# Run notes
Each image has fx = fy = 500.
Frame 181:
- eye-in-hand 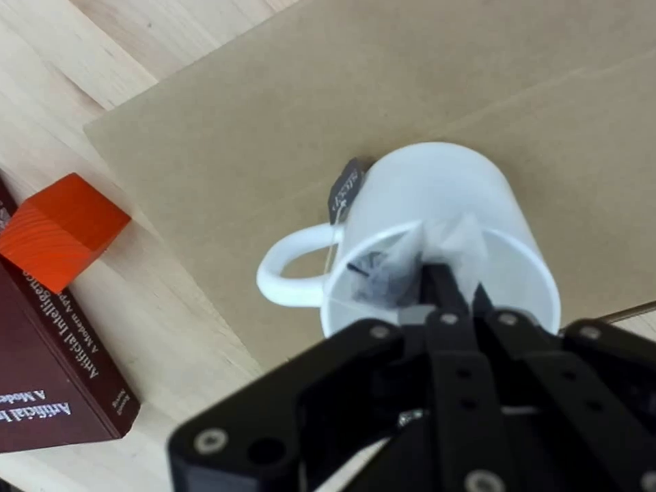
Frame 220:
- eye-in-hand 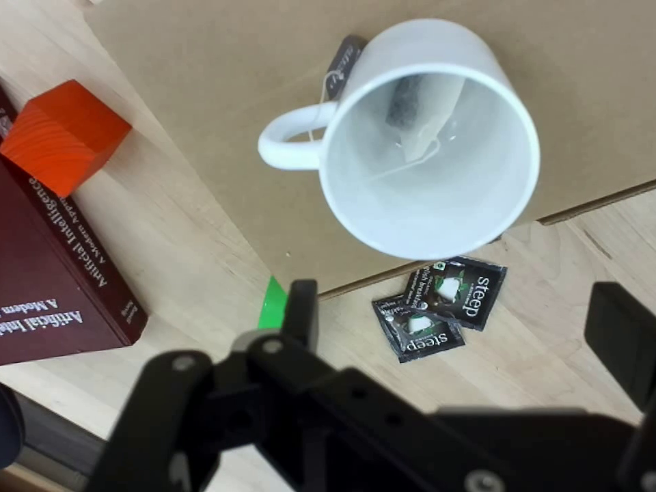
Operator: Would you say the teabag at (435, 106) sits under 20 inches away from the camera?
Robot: Yes.
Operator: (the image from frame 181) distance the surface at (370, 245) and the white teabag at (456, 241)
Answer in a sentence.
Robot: The direct distance between the surface at (370, 245) and the white teabag at (456, 241) works out to 1.1 inches.
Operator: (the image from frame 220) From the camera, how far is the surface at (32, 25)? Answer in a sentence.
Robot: The camera is separated from the surface at (32, 25) by 14.1 inches.
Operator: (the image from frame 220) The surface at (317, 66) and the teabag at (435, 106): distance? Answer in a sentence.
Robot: The distance from the surface at (317, 66) to the teabag at (435, 106) is 3.0 inches.
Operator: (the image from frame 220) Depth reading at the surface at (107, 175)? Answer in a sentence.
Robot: Looking through the camera, the surface at (107, 175) is about 16.5 inches away.
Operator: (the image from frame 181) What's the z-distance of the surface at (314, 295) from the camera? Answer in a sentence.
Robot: The camera's distance to the surface at (314, 295) comes out to 7.3 inches.
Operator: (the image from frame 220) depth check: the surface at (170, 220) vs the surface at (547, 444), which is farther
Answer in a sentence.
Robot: In terms of distance to the camera, between the surface at (170, 220) and the surface at (547, 444) the larger belongs to the surface at (170, 220).
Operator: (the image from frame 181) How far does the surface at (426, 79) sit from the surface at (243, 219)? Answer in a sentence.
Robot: Measured point to point, the surface at (243, 219) and the surface at (426, 79) are 4.6 inches apart.
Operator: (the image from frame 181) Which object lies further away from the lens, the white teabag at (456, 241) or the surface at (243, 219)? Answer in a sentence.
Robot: From the camera's viewpoint, the farther of the white teabag at (456, 241) and the surface at (243, 219) is the surface at (243, 219).
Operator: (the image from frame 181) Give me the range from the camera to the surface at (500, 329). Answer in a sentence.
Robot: The photo places the surface at (500, 329) at a depth of 4.8 inches.
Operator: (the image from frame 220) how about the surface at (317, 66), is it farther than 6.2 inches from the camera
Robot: Yes.
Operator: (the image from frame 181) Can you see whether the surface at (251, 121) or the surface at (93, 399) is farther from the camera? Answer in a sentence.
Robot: Comparing the surface at (251, 121) with the surface at (93, 399), the object at greater depth is the surface at (93, 399).
